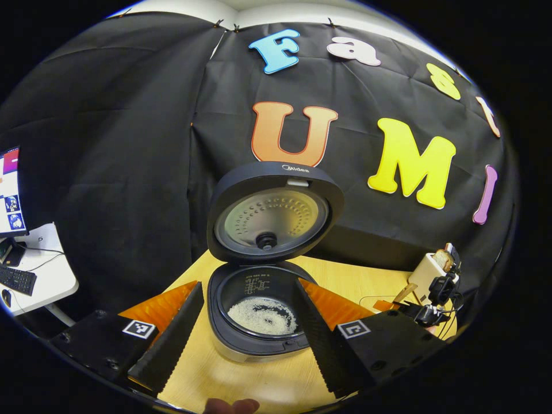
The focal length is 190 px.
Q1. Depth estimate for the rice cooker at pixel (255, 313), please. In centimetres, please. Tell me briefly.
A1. Estimated at 31.4 cm.

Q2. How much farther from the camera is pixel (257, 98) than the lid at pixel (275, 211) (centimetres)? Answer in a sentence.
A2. It's 32.0 cm deeper.

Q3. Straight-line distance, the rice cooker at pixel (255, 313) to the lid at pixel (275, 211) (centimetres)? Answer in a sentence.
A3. It comes to 24.8 cm.

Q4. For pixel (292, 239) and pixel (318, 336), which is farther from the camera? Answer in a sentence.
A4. I'd go with pixel (292, 239).

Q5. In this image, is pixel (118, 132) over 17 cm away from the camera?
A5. Yep.

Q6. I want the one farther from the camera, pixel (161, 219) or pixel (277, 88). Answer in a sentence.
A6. It's pixel (161, 219).

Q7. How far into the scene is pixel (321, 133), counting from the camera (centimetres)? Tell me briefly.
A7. Around 55.5 cm.

